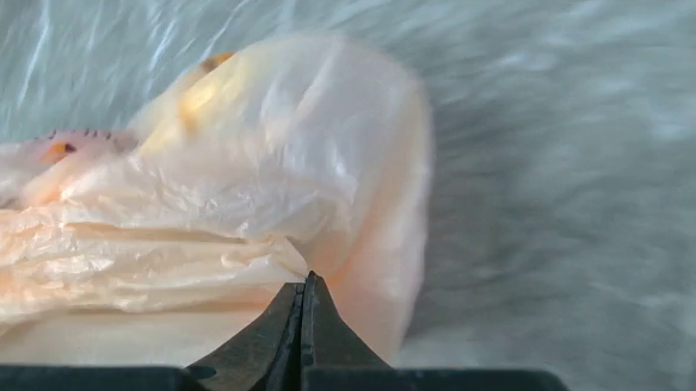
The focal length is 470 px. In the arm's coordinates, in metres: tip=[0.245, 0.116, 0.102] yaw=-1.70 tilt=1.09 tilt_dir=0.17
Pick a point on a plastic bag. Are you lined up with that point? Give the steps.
Plastic bag: pixel (281, 163)
Going straight down, the gripper lands at: (366, 289)
Gap right in the image ≈ -0.028 m
Gap up in the image ≈ 0.051 m
Image right, in the arm's axes = (cos(yaw), sin(yaw)) = (cos(-1.70), sin(-1.70)) = (-0.129, -0.992)
Image up, in the arm's axes = (-sin(yaw), cos(yaw)) = (0.992, -0.129)
Move = gap right × image right + gap up × image up = -0.028 × (-0.129, -0.992) + 0.051 × (0.992, -0.129) = (0.054, 0.021) m
Target = tip + move = (0.245, 0.116) + (0.054, 0.021) = (0.299, 0.137) m
Length of the move = √(0.054² + 0.021²) = 0.058 m
Lined up (within 0.02 m)? 0.058 ≥ 0.02, so no
